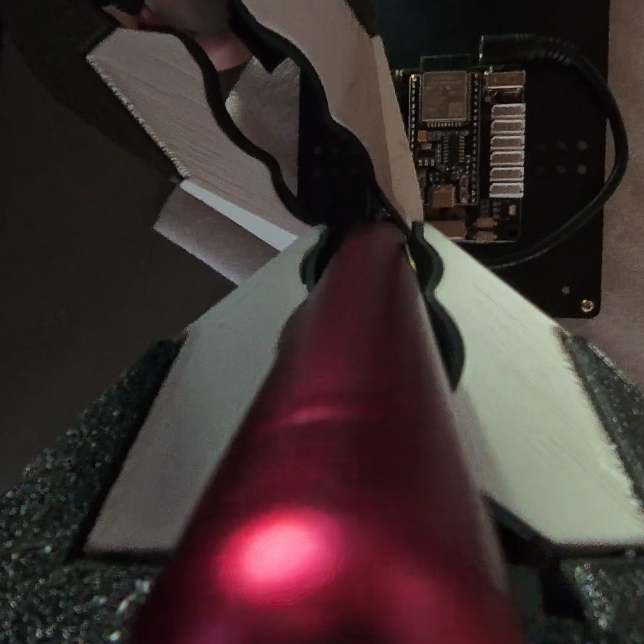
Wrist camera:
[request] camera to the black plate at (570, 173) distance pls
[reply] The distance between the camera and the black plate at (570, 173) comes out to 21.1 centimetres.
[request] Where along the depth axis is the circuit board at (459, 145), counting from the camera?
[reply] The circuit board at (459, 145) is at a depth of 19.4 centimetres.
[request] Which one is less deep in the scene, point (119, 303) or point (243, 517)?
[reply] Between point (119, 303) and point (243, 517), the one more in the foreground is point (243, 517).
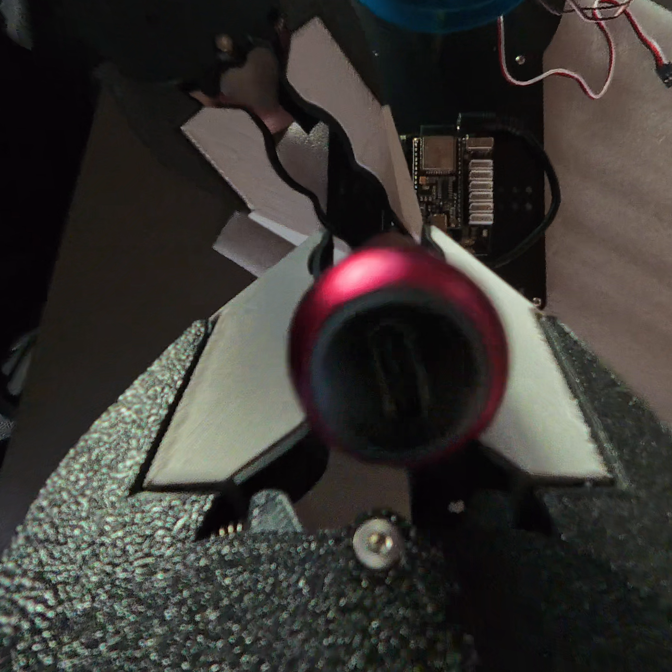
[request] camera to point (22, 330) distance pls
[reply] The distance between the camera and point (22, 330) comes out to 36.1 centimetres.
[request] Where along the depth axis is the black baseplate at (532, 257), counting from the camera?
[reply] The black baseplate at (532, 257) is at a depth of 23.0 centimetres.
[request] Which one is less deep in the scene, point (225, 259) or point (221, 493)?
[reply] Between point (225, 259) and point (221, 493), the one more in the foreground is point (221, 493).
